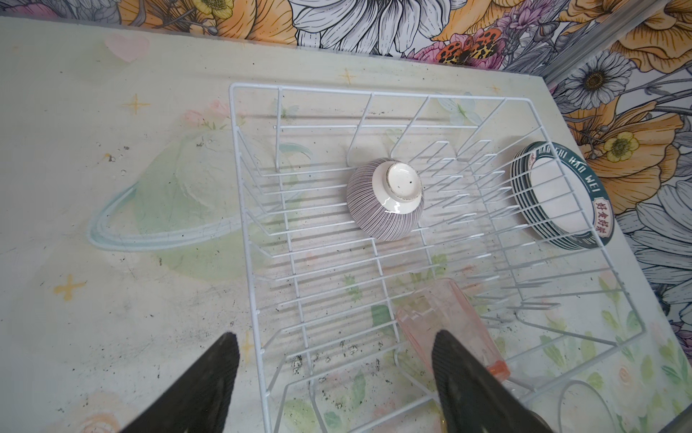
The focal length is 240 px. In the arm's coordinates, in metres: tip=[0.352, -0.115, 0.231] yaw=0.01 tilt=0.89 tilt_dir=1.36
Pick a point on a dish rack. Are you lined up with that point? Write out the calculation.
Dish rack: at (342, 375)
Where the gripper would land if it went straight down: (288, 328)
Gap right in the image ≈ 0.070 m
Gap up in the image ≈ -0.049 m
Image right, in the arm's axes = (cos(yaw), sin(yaw)) = (cos(0.01), sin(0.01)) = (1.000, 0.010)
Image up, in the arm's axes = (-sin(yaw), cos(yaw)) = (-0.010, 1.000)
Move = gap right · image right + gap up · image up = 0.070 · (1.000, 0.010) + (-0.049) · (-0.010, 1.000) = (0.070, -0.048) m
New position = tip + move = (0.352, -0.115) + (0.070, -0.048) = (0.422, -0.163) m
Distance to move = √(0.070² + (-0.048)²) = 0.085 m
Lined up (within 0.02 m)? 0.085 ≥ 0.02, so no
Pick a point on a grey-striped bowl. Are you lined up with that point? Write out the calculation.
Grey-striped bowl: at (387, 226)
Where the gripper would land if it went straight down: (288, 328)
Gap right in the image ≈ 0.113 m
Gap up in the image ≈ 0.109 m
Image right, in the arm's axes = (cos(yaw), sin(yaw)) = (cos(0.01), sin(0.01)) = (1.000, 0.010)
Image up, in the arm's axes = (-sin(yaw), cos(yaw)) = (-0.010, 1.000)
Move = gap right · image right + gap up · image up = 0.113 · (1.000, 0.010) + 0.109 · (-0.010, 1.000) = (0.112, 0.110) m
New position = tip + move = (0.352, -0.115) + (0.112, 0.110) = (0.464, -0.005) m
Distance to move = √(0.112² + 0.110²) = 0.157 m
Lined up (within 0.02 m)? 0.157 ≥ 0.02, so no
